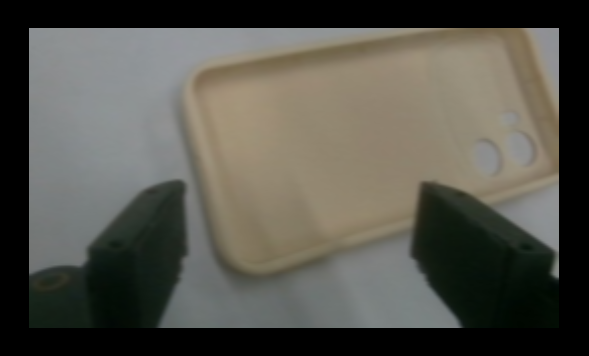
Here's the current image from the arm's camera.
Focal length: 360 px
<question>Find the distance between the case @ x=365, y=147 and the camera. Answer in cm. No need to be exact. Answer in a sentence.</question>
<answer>I'd estimate 16 centimetres.</answer>
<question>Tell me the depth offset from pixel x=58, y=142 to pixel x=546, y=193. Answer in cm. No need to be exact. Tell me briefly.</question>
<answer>Roughly 6 centimetres farther from the camera.</answer>
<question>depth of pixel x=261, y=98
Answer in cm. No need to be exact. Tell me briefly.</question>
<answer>Close to 15 centimetres.</answer>
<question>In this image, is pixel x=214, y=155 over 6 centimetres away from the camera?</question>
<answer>Yep.</answer>
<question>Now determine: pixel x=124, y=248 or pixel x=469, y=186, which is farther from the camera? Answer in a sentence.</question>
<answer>Pixel x=469, y=186 is the more distant one.</answer>
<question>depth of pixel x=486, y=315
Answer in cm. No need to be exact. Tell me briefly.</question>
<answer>Maybe 7 centimetres.</answer>
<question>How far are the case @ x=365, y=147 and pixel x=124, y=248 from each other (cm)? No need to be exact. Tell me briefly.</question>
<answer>Roughly 12 centimetres.</answer>
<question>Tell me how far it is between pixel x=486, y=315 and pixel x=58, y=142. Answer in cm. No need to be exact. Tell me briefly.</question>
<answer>14 centimetres or so.</answer>
